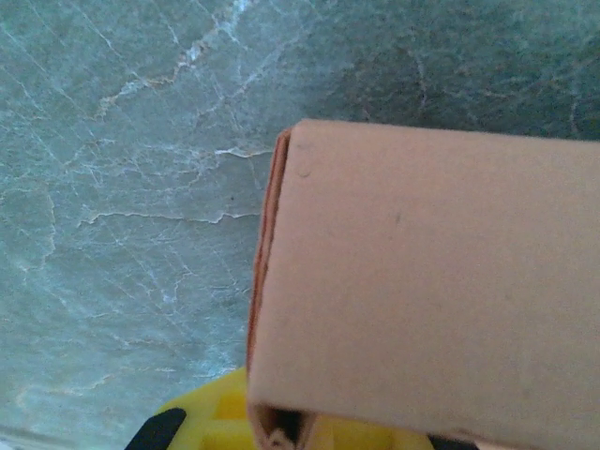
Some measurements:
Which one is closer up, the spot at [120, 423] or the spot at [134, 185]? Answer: the spot at [134, 185]
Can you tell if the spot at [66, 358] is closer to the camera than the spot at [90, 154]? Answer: no
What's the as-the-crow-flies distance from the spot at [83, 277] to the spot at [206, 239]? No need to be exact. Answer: Roughly 3 in.
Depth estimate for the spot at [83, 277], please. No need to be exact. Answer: 6 in or so.
